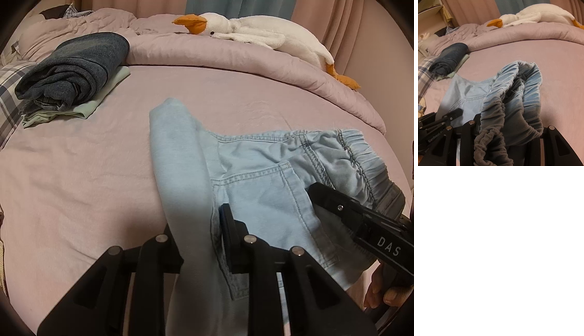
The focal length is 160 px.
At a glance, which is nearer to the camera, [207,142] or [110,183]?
[110,183]

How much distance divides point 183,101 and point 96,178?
0.168m

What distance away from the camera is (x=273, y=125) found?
22.3cm

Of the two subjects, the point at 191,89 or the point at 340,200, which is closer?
the point at 340,200

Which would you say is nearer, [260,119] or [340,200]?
[340,200]

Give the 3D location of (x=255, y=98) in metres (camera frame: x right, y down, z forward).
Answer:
(0.092, -0.133, 0.269)

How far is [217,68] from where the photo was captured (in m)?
0.341

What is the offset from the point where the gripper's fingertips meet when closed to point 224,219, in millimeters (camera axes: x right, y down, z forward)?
(11, -3, -37)

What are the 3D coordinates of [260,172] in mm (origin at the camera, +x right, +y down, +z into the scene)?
(51, 4, 145)

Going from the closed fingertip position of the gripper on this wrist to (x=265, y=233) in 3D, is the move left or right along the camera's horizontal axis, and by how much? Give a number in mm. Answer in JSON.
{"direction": "right", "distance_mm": 47}

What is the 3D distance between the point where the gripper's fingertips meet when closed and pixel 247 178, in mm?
47

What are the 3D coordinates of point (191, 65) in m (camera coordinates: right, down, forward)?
(-0.039, -0.251, 0.326)

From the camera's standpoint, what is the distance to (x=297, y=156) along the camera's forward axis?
15.3 centimetres

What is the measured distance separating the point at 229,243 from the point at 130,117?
200 millimetres

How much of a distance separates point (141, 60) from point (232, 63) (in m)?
0.226

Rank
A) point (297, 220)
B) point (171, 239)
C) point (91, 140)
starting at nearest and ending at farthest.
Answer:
1. point (171, 239)
2. point (297, 220)
3. point (91, 140)

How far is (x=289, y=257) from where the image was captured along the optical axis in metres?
0.060

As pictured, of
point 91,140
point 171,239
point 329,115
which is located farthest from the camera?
point 329,115

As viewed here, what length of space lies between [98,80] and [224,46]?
0.989 feet

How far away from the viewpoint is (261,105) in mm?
256

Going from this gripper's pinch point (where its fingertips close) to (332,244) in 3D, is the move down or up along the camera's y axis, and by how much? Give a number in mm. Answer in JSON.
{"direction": "down", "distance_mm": 34}

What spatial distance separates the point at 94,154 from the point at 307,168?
23.8 centimetres

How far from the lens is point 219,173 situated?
0.142 m

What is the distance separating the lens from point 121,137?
17.1 cm

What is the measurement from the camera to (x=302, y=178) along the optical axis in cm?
14.0

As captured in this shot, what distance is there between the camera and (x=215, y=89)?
0.871 feet

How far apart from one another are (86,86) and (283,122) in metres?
0.322
